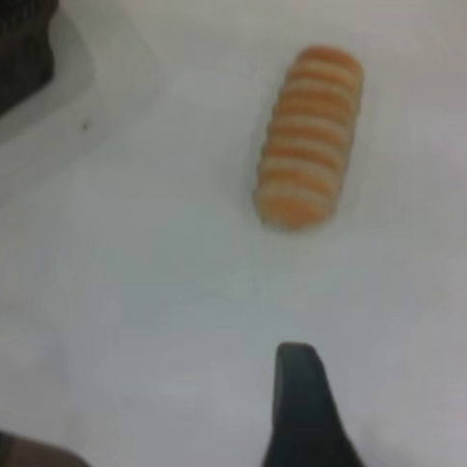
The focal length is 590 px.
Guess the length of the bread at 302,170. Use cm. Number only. 14.4
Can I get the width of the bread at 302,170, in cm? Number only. 6.2
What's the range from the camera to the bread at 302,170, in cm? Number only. 42.4
